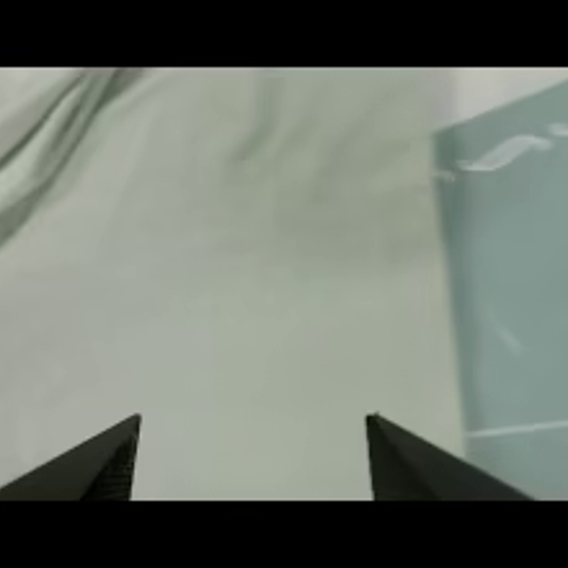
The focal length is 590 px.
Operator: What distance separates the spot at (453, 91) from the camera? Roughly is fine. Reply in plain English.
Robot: The depth of the spot at (453, 91) is 10 inches.
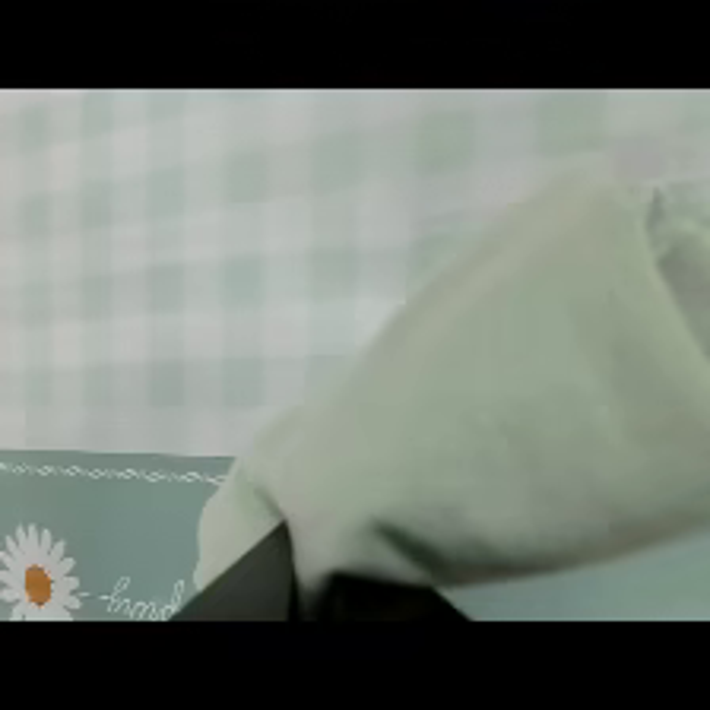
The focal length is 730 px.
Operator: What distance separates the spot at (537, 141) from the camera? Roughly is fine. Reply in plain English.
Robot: The depth of the spot at (537, 141) is 18 inches.
